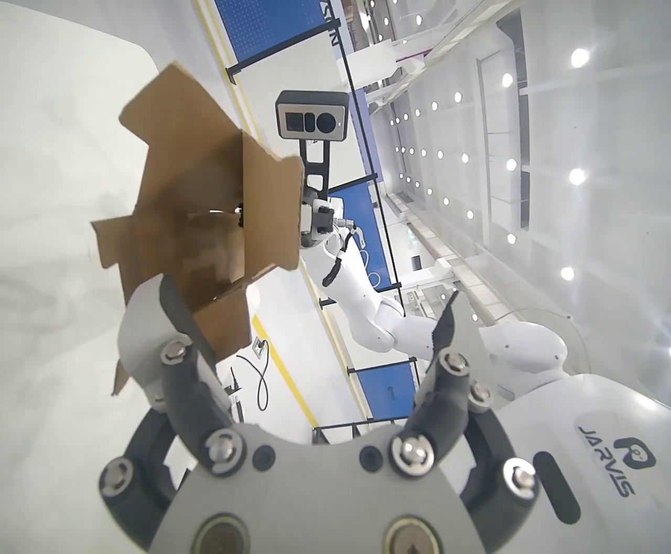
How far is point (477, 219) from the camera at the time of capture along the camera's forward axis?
5.141 m

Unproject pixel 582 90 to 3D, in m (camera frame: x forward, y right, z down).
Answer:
(2.608, 3.102, -2.269)

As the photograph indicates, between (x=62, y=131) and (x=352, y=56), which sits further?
(x=352, y=56)

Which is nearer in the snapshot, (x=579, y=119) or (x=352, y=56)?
(x=579, y=119)

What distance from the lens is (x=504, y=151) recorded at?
4.034 m

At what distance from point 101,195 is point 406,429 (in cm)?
42.5

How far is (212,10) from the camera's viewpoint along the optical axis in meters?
2.203

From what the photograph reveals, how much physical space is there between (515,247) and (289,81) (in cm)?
459.0

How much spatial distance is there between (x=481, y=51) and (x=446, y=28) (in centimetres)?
67.9

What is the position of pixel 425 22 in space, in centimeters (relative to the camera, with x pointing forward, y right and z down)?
(410.0, 185.5, -460.0)

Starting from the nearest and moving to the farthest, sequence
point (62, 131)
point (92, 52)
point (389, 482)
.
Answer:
point (389, 482) → point (62, 131) → point (92, 52)

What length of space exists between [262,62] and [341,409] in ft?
13.549

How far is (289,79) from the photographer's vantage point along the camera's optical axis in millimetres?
2438

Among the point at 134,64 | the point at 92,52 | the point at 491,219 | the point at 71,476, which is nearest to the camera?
the point at 71,476

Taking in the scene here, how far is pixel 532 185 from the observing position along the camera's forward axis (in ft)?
12.270

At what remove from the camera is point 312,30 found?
2.209 m

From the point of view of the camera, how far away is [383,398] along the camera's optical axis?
401.7cm

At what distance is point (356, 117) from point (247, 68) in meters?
1.218

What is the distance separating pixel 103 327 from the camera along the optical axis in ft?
0.924

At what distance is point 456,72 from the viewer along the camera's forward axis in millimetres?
4345

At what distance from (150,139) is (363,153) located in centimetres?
318.7

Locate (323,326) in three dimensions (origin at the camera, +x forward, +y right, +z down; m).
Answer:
(3.623, 0.033, 0.637)

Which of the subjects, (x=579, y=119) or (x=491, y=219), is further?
(x=491, y=219)
